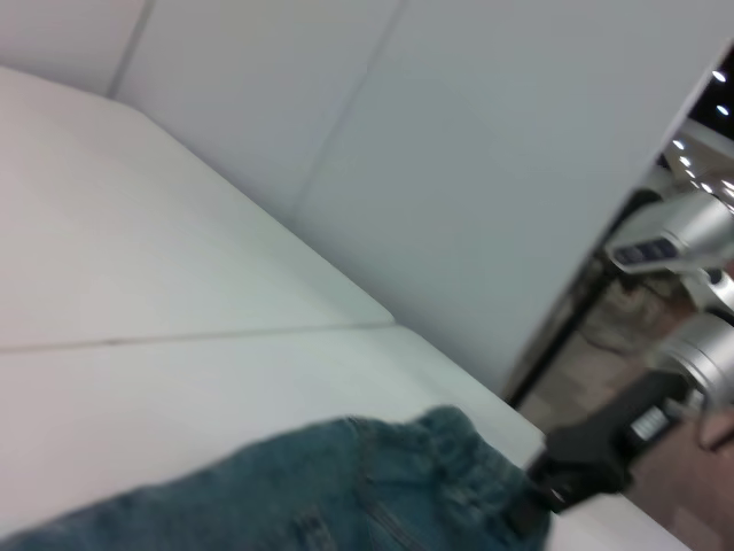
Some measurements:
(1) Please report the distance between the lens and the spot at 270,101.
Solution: 104.3 cm
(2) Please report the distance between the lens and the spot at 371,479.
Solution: 45.8 cm
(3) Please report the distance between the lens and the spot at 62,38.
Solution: 103.0 cm
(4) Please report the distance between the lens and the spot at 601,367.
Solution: 439.7 cm
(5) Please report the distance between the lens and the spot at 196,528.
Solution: 35.7 cm
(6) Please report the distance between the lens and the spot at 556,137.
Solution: 86.4 cm
